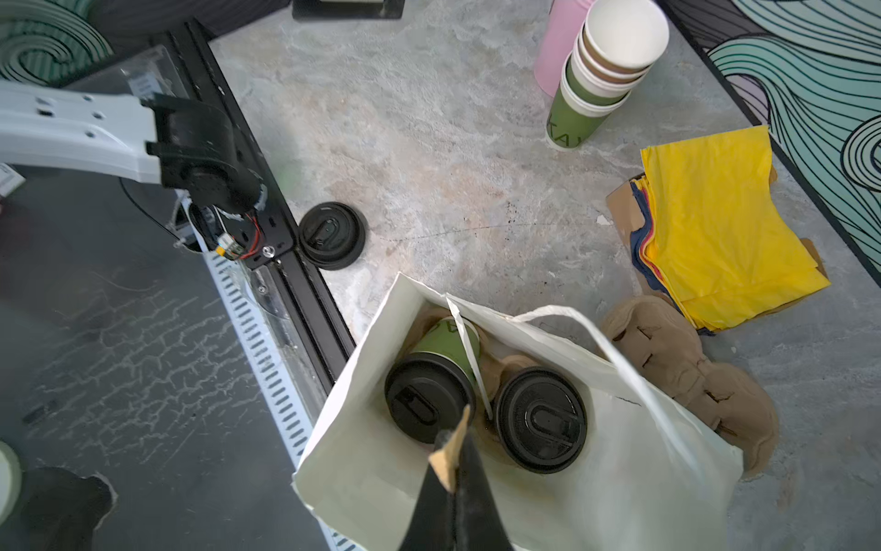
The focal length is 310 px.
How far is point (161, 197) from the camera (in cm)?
44.5
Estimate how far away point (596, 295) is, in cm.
45.0
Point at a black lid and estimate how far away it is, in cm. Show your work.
Position in the image: (539, 406)
Opposite edges: (499, 435), (583, 405)
Apparent size = sqrt((583 - 499)**2 + (435 - 405)**2) = 89 px
Real size ~ 8.4 cm
Depth = focal length * real size / apparent size = 310 * 8.4 / 89 = 29.3 cm
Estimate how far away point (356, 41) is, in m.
0.506
